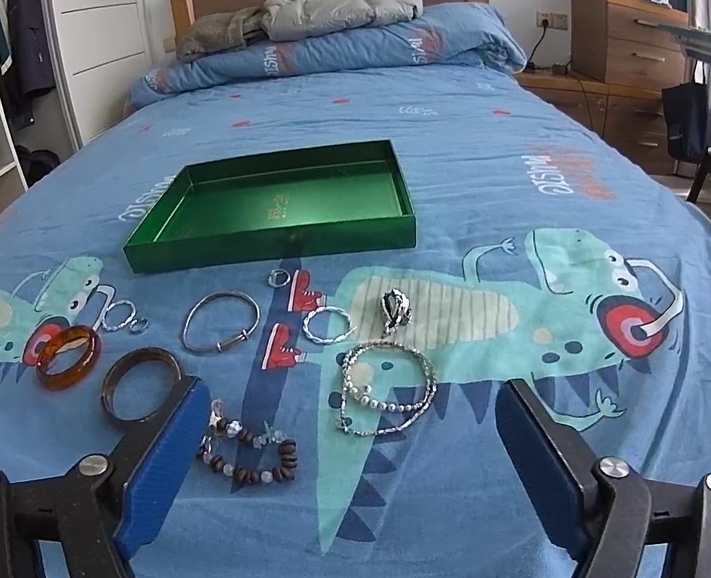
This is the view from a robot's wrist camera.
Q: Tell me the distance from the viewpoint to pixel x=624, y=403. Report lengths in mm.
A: 228mm.
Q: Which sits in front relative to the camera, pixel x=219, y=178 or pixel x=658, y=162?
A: Pixel x=219, y=178.
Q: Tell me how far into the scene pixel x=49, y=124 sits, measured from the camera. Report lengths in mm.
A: 1354mm.
